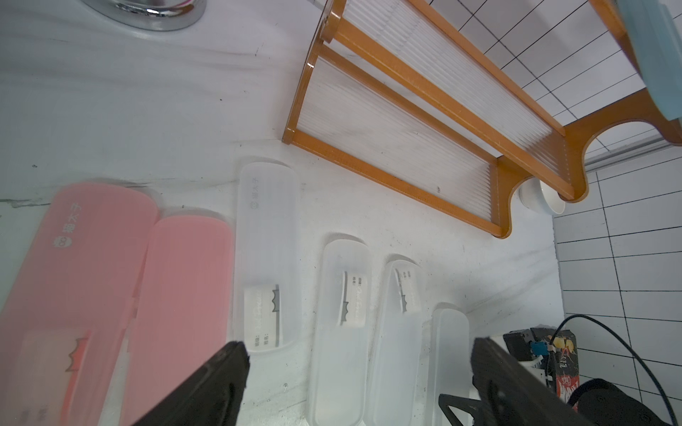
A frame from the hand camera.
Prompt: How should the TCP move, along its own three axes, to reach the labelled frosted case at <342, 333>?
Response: Shift 1.1 centimetres to the left, 19.5 centimetres down and 15.9 centimetres forward.

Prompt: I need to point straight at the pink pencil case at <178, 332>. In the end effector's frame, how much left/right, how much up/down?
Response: The alignment correction needed for the pink pencil case at <178, 332> in the gripper frame is 16.9 centimetres to the left and 11.5 centimetres down.

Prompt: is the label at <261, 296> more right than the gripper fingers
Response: Nope.

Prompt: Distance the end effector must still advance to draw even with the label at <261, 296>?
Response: About 15.1 centimetres.

